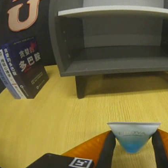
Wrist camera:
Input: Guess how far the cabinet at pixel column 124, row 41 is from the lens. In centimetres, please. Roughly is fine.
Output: From the viewpoint of this photo, the cabinet at pixel column 124, row 41 is 61 centimetres away.
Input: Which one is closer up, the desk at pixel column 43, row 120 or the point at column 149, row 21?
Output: Between the desk at pixel column 43, row 120 and the point at column 149, row 21, the one more in the foreground is the desk at pixel column 43, row 120.
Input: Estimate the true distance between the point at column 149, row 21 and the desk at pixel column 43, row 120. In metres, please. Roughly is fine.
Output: The point at column 149, row 21 and the desk at pixel column 43, row 120 are 0.66 metres apart.
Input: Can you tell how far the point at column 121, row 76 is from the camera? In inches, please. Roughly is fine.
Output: Relative to the camera, the point at column 121, row 76 sits at a depth of 20 inches.
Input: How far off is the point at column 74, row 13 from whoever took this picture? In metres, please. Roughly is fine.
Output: The distance between the lens and the point at column 74, row 13 is 0.32 metres.
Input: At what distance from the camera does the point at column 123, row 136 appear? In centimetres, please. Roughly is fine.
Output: In camera coordinates, the point at column 123, row 136 has a depth of 13 centimetres.
